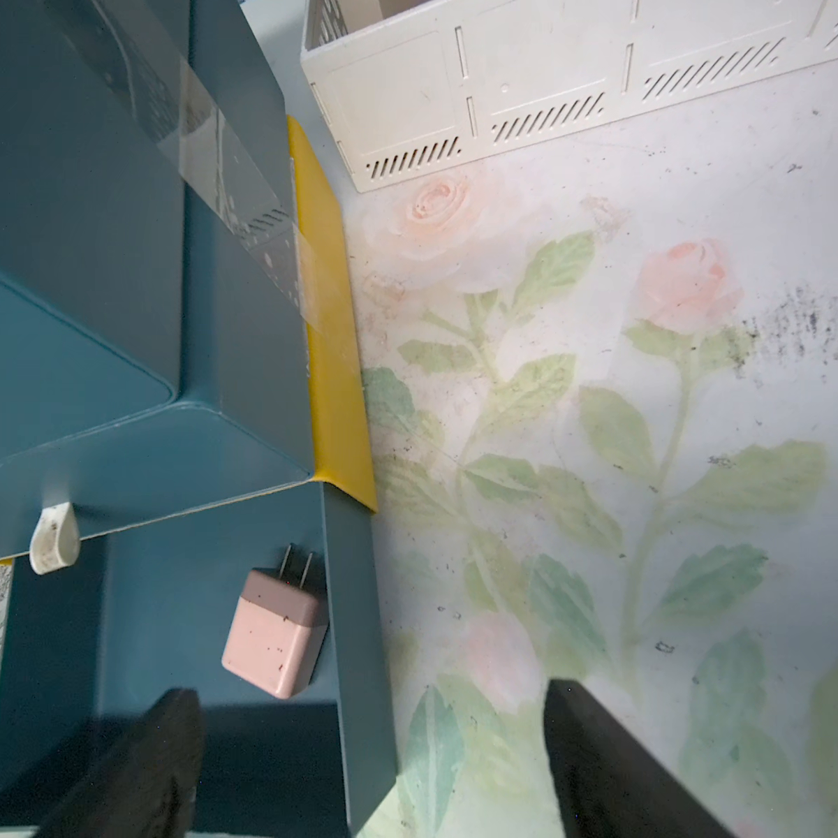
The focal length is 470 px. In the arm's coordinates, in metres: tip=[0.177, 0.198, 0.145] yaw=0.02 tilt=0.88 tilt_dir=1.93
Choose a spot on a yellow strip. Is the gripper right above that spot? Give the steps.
Yellow strip: at (336, 364)
Where the gripper would land: (473, 654)
Offset right in the picture: about -0.048 m
Offset up in the picture: about 0.123 m
Picture right, in the arm's axes = (cos(yaw), sin(yaw)) = (cos(0.02), sin(0.02)) = (1.000, 0.020)
Picture up, in the arm's axes = (-sin(yaw), cos(yaw)) = (-0.020, 1.000)
Move = offset right * picture right + offset up * picture up = -0.048 * (1.000, 0.020) + 0.123 * (-0.020, 1.000) = (-0.050, 0.122) m
New position = tip + move = (0.177, 0.198) + (-0.050, 0.122) = (0.127, 0.320) m
Length of the move = sqrt((-0.050)^2 + 0.122^2) = 0.132 m
Lined up (within 0.02 m)? 0.132 >= 0.02, so no
